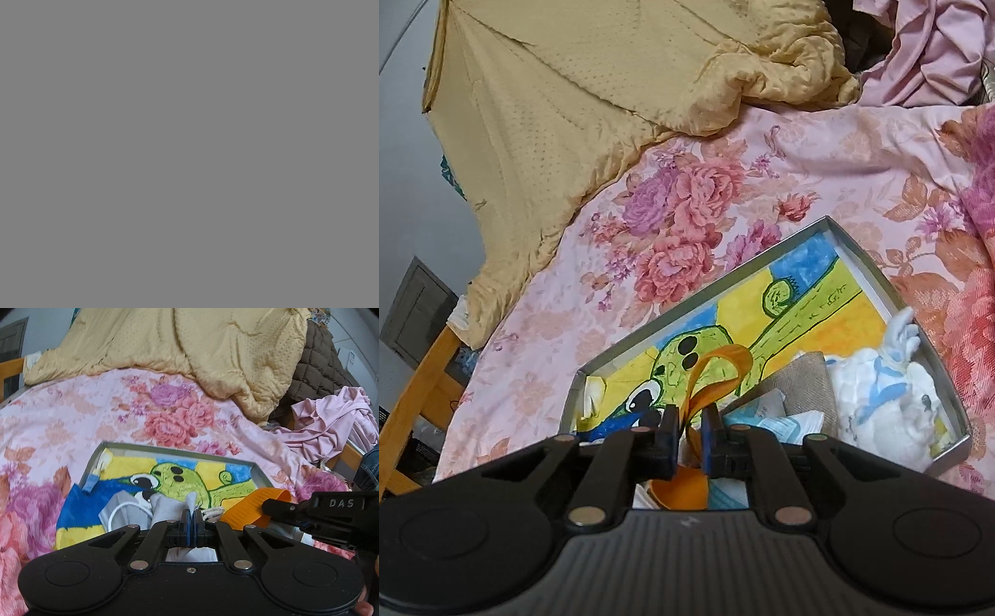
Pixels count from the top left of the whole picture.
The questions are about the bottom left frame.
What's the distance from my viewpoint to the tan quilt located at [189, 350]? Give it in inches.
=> approximately 24.3 in
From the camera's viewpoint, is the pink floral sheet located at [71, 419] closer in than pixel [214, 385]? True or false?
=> true
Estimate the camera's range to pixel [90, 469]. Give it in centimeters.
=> approximately 25.8 cm
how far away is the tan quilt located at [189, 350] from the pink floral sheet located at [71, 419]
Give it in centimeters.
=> approximately 54.6 cm
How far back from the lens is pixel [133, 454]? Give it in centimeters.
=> approximately 35.0 cm
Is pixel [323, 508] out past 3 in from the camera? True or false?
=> true
